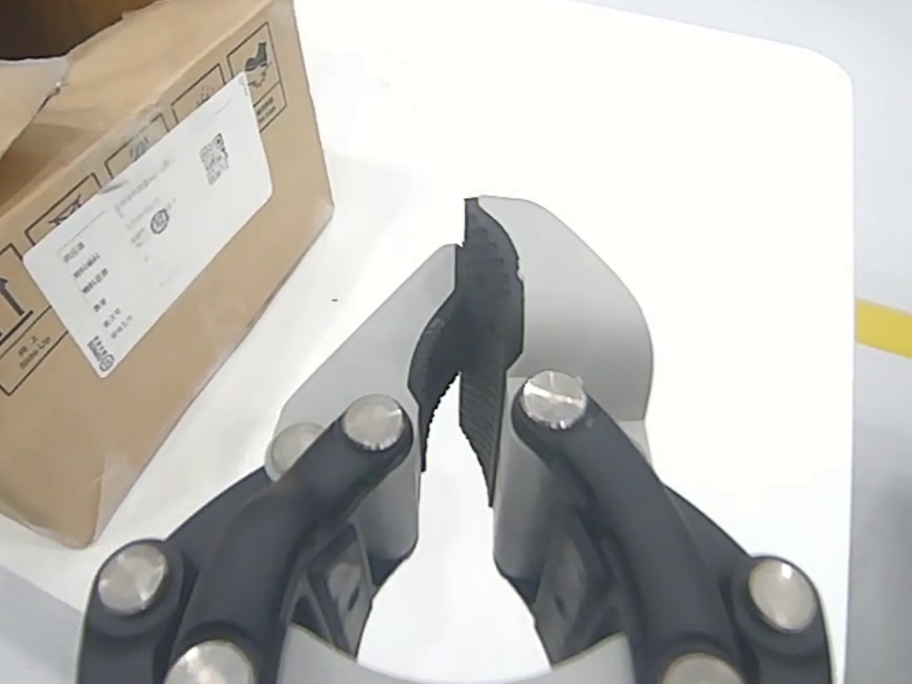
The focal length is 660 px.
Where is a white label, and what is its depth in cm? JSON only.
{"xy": [146, 237], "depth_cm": 27.9}
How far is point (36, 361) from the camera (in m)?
0.244
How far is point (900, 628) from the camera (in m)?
0.827
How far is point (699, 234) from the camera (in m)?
0.427
